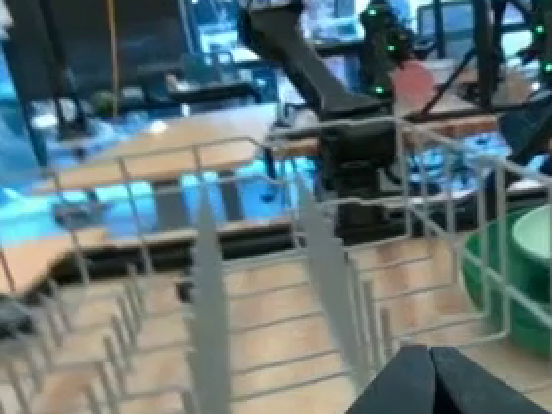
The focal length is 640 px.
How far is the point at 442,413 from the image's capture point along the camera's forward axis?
0.267ft

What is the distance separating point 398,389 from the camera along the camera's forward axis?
8.2cm

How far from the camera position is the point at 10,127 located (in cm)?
444.0

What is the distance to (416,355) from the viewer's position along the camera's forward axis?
9.6 cm

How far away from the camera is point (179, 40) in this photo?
3.991 m

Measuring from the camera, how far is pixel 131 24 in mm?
4013

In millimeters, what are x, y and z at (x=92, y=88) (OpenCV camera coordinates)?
(-1066, -691, 4077)

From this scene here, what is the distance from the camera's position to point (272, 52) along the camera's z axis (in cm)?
81.0

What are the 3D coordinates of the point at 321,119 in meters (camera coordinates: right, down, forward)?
(0.053, -0.096, 0.728)

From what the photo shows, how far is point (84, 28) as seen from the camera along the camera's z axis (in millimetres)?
4058

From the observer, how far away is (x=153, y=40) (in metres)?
4.010
